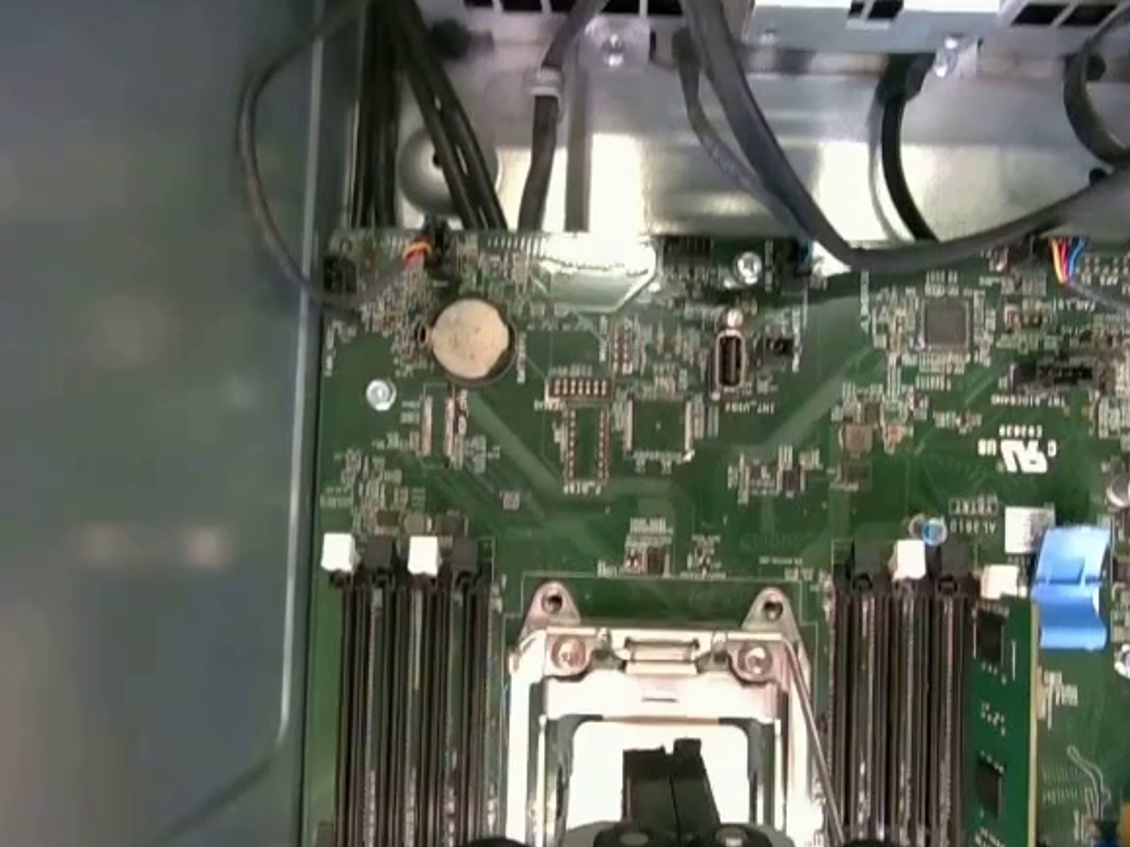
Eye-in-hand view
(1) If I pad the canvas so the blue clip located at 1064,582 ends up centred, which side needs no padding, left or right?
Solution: left
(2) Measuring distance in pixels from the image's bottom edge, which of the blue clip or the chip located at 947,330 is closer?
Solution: the blue clip
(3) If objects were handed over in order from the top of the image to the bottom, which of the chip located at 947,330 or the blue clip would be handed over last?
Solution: the blue clip
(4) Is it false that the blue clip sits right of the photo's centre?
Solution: no
